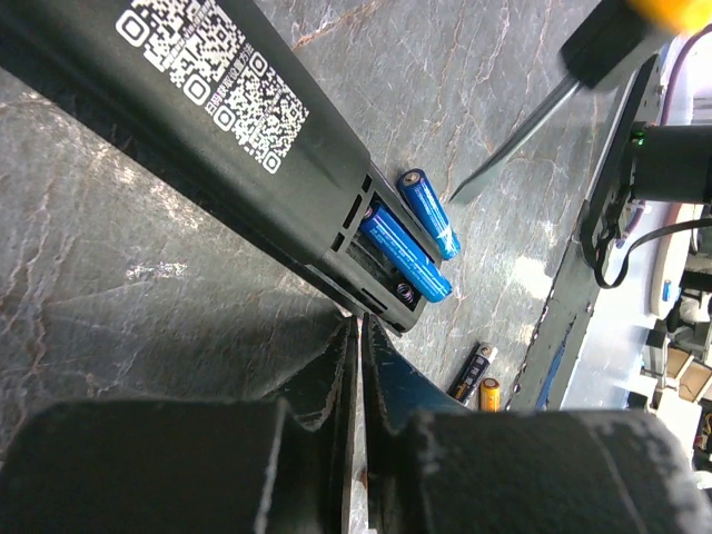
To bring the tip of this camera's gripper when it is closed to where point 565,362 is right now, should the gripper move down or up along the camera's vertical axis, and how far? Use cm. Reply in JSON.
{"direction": "down", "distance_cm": 5.9}

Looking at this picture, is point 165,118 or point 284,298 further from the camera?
point 284,298

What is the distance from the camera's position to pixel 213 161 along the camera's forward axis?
8.8 centimetres

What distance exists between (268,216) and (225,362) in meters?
0.043

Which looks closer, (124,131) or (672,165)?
(124,131)

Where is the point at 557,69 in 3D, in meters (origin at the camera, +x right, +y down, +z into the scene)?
(0.112, -0.114, 0.249)

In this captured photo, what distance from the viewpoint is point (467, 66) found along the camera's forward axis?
178 mm

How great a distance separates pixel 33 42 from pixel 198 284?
0.188ft

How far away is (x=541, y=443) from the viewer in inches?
1.24

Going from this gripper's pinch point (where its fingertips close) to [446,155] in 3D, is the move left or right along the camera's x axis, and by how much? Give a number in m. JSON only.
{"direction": "right", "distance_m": 0.037}

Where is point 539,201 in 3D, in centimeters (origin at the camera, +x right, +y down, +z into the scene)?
(10.6, -4.0, 26.3)

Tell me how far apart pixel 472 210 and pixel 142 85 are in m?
0.156

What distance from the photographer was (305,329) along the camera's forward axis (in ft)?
0.451

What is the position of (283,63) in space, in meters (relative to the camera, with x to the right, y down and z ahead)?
(-0.018, -0.045, 0.096)

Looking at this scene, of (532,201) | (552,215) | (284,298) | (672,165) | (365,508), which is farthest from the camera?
(672,165)

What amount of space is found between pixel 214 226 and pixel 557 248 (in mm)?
265

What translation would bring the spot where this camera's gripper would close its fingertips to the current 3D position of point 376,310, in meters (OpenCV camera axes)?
(0.007, -0.005, 0.003)

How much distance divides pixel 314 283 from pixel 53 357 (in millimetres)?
70

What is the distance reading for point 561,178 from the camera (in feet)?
0.938

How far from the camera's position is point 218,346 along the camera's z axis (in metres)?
0.115

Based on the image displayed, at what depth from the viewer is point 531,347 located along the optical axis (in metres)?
0.300

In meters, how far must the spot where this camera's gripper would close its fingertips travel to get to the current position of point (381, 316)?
0.011

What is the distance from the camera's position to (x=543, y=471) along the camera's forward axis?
1.19 inches

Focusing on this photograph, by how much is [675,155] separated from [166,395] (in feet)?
1.281

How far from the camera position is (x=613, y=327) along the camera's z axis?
49.0cm

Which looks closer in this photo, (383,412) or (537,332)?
(383,412)

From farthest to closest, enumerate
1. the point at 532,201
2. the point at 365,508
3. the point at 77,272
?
the point at 532,201 > the point at 77,272 > the point at 365,508
